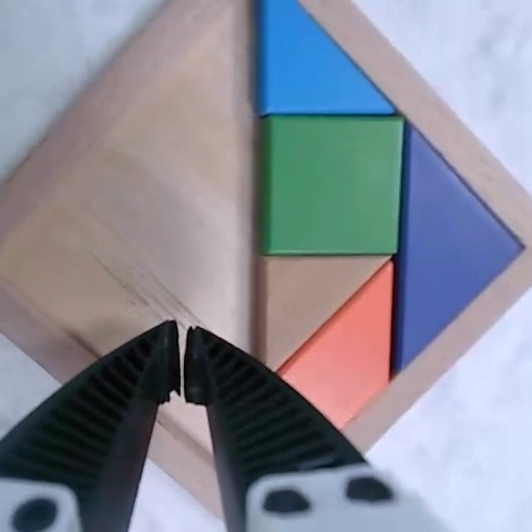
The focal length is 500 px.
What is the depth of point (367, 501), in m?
0.074
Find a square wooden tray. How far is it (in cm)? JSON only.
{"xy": [115, 233], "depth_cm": 13.3}
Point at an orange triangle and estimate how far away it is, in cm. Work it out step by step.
Location: (339, 368)
Opposite edges: (333, 316), (389, 371)
Apparent size = sqrt((389 - 333)^2 + (371 - 316)^2) = 78 px
Actual size: about 2.2 cm
Depth = focal length * actual size / apparent size = 500 * 2.2 / 78 = 14.1 cm
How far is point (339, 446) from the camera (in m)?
0.086
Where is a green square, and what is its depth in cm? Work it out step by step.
Location: (329, 176)
Opposite edges: (262, 185), (399, 185)
Apparent size = 399 - 262 = 137 px
Actual size: about 3.5 cm
Depth = focal length * actual size / apparent size = 500 * 3.5 / 137 = 12.8 cm
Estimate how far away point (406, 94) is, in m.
0.127
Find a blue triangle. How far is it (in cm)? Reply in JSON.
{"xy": [307, 77], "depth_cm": 12.5}
